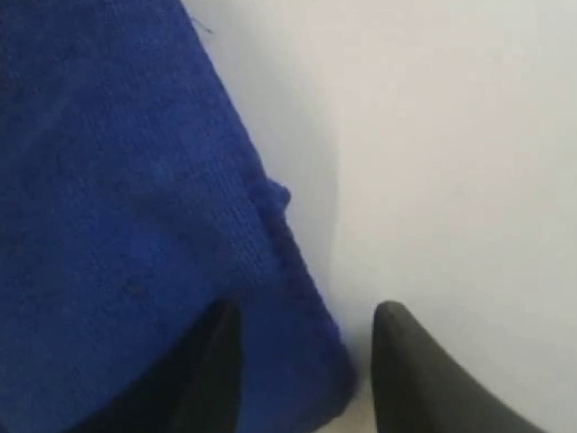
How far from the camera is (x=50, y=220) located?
0.384 ft

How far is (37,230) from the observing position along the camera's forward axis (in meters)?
0.12

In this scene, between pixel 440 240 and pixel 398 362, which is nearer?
pixel 398 362

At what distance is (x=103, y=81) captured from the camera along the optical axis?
11.5 centimetres

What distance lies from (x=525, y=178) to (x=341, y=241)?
0.04 meters

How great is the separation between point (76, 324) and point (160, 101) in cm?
4.9

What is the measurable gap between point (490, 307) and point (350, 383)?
0.110ft

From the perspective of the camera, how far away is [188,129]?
11.3 centimetres

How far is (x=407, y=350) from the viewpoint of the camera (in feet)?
0.31

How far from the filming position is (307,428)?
118mm

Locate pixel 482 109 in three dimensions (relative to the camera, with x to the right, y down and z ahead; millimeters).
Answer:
(42, -23, 116)

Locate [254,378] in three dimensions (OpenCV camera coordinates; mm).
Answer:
(-7, 34, 116)

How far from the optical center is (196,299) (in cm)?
11.4

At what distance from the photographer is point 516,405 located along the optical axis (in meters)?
0.11

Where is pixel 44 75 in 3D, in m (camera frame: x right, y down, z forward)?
(-0.051, -0.030, 0.116)

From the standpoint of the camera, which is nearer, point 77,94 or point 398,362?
point 398,362

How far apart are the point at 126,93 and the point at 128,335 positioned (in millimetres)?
50

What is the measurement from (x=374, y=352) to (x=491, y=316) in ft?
0.09

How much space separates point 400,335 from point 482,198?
37 millimetres

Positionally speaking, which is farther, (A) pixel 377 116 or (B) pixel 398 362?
(A) pixel 377 116

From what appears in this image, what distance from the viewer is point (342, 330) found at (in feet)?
0.40
